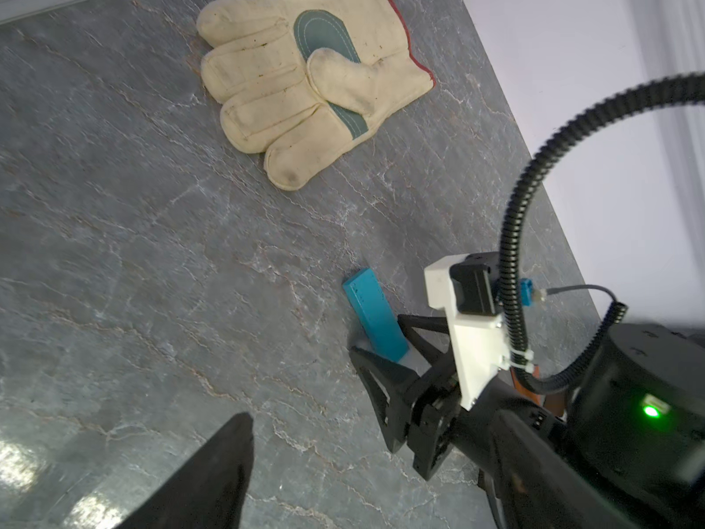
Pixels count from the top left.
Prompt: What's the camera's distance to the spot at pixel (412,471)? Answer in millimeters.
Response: 306

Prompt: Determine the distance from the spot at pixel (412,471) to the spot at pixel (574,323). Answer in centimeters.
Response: 45.4

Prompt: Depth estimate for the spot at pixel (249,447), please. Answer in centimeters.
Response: 10.1

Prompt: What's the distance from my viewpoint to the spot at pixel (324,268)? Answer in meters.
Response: 0.270

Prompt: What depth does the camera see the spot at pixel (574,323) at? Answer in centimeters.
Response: 55.6

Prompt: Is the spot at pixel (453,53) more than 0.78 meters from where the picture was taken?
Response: No

